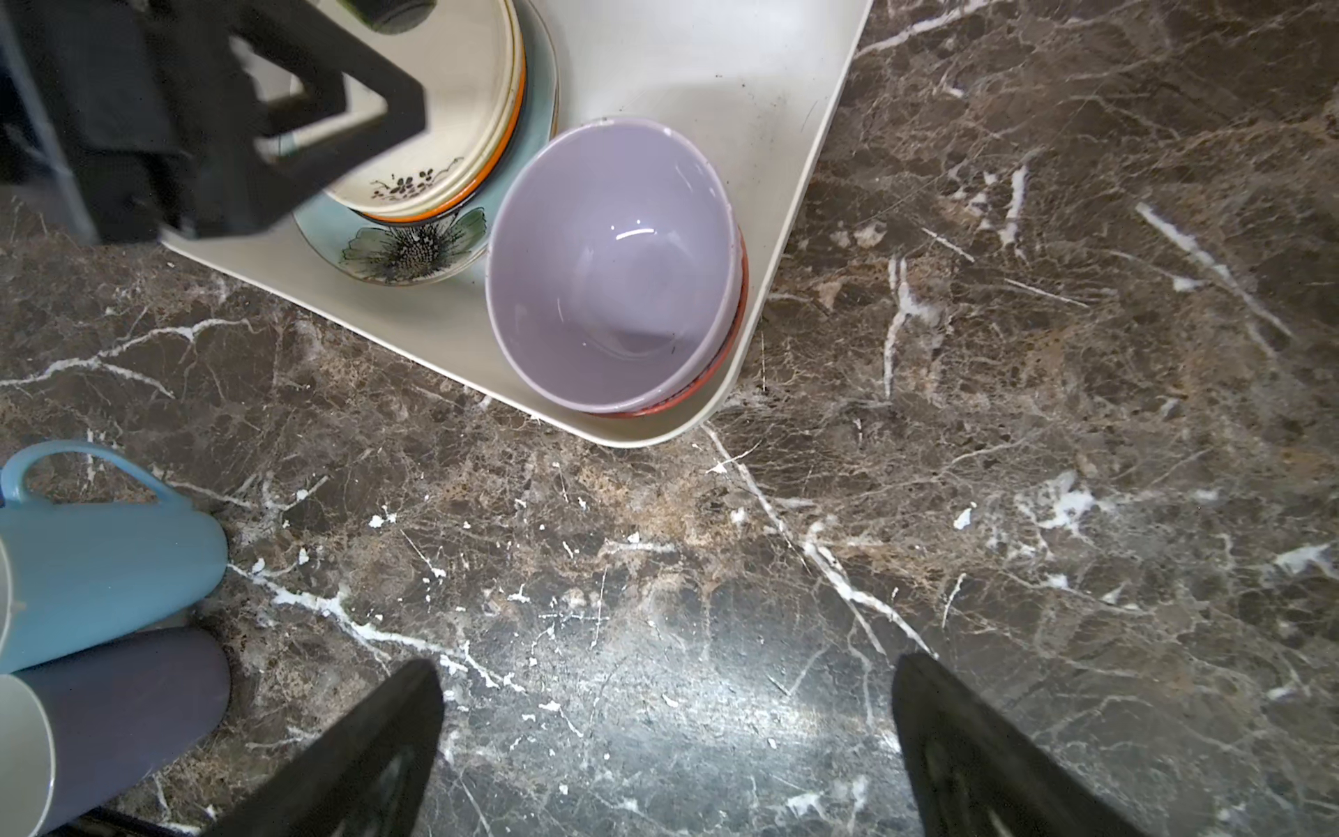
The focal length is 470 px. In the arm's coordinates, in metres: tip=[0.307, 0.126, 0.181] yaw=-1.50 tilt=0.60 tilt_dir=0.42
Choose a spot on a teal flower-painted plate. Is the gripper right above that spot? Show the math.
Teal flower-painted plate: at (413, 246)
Going straight down, the gripper lands at: (735, 542)
Gap right in the image ≈ -0.200 m
Gap up in the image ≈ 0.170 m
Image right, in the arm's axes = (cos(yaw), sin(yaw)) = (cos(-1.50), sin(-1.50)) = (0.071, -0.997)
Image up, in the arm's axes = (-sin(yaw), cos(yaw)) = (0.997, 0.071)
Move = gap right × image right + gap up × image up = -0.200 × (0.071, -0.997) + 0.170 × (0.997, 0.071) = (0.155, 0.211) m
New position = tip + move = (0.307, 0.126) + (0.155, 0.211) = (0.462, 0.337) m
Distance to move = √(0.155² + 0.211²) = 0.262 m
Lined up (within 0.02 m)? 0.262 ≥ 0.02, so no
